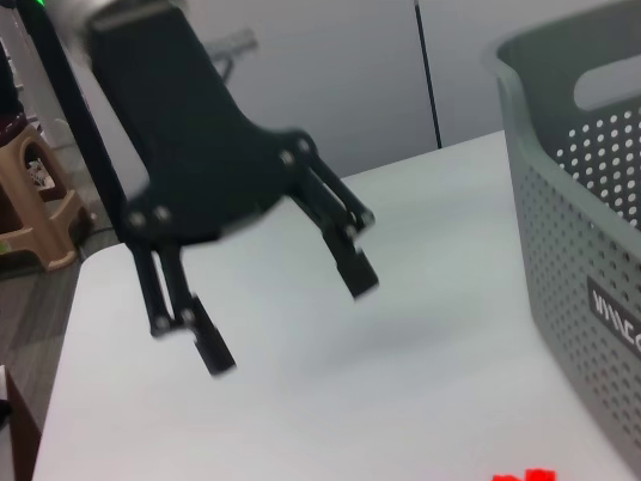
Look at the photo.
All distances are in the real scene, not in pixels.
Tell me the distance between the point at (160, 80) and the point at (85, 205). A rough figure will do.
2580 mm.
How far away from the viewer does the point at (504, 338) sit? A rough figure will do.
501 mm.
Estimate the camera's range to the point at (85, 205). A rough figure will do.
2802 mm.
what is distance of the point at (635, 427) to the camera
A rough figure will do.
348 mm.
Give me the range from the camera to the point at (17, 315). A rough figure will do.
2275 mm.
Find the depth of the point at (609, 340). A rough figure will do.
349 mm.
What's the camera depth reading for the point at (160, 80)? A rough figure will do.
354 mm.
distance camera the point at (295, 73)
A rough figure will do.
859 mm.
